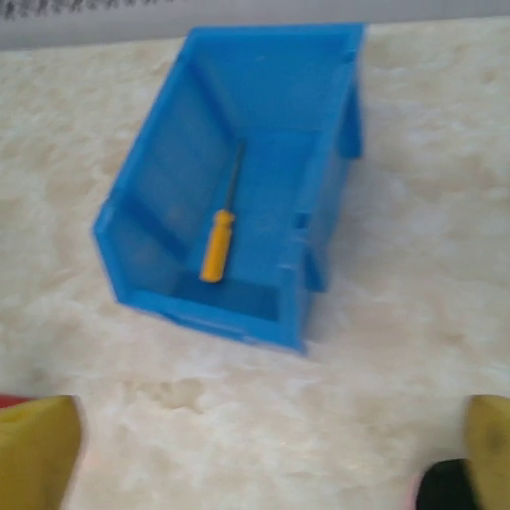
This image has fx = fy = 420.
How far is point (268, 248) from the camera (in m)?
0.38
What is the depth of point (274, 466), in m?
0.30
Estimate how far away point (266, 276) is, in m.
0.37
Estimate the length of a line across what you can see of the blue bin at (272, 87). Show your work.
Physical span ≈ 24.9 cm
Edge pixels: (192, 327), (270, 26)
Span in the image = √((270 - 192)² + (327 - 26)²) = 311 px
